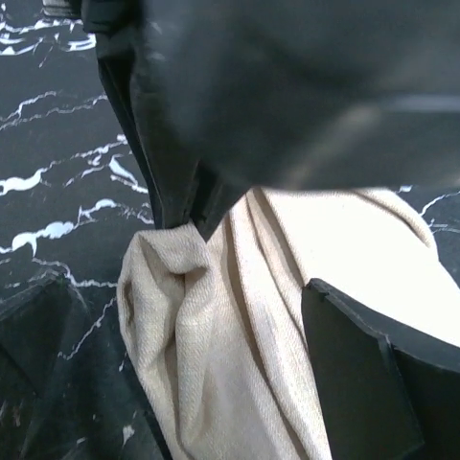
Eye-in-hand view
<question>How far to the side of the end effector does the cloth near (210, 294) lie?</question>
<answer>1.0 cm to the right.</answer>
